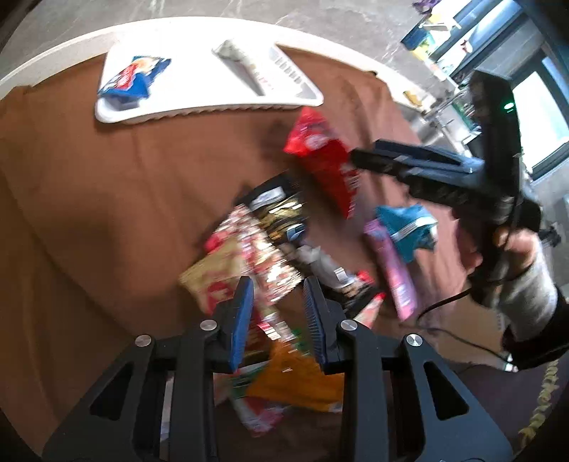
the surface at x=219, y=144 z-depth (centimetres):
21.1
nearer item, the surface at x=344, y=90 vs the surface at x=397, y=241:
surface at x=397, y=241
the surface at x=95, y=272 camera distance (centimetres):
12.6
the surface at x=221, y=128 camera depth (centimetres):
21.8
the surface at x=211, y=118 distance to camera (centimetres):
21.7
